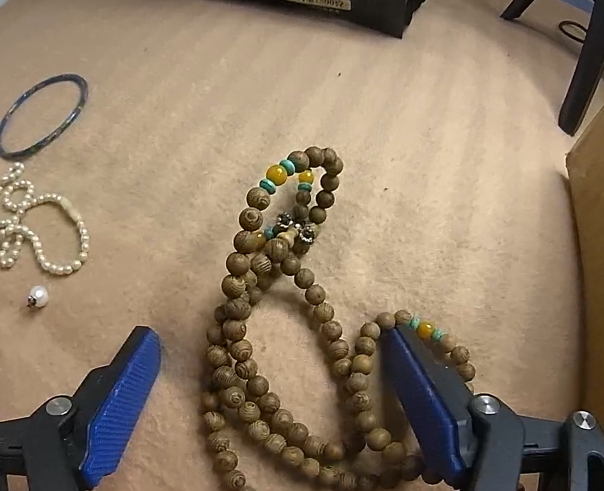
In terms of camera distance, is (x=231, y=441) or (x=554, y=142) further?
(x=554, y=142)

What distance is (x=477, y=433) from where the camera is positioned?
0.226 feet

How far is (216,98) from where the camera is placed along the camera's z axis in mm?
168

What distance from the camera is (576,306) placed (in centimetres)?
11.9

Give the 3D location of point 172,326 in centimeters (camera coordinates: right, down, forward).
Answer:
(-4.4, 2.8, 11.8)

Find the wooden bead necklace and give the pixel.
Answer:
(280, 363)

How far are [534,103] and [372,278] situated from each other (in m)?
0.155

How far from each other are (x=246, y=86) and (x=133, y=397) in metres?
0.150

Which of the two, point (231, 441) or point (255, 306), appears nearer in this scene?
point (231, 441)

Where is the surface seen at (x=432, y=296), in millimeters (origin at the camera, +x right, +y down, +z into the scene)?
(46, 18, 124)

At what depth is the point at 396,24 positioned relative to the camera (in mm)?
191

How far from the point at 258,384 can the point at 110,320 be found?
2.37 inches

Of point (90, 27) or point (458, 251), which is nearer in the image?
point (458, 251)

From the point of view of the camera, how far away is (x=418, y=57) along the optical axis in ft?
0.614

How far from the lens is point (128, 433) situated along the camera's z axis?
80 millimetres

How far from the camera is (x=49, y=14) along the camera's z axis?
237 millimetres

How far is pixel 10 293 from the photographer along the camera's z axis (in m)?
0.121

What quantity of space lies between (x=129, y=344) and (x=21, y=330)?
6.4 cm
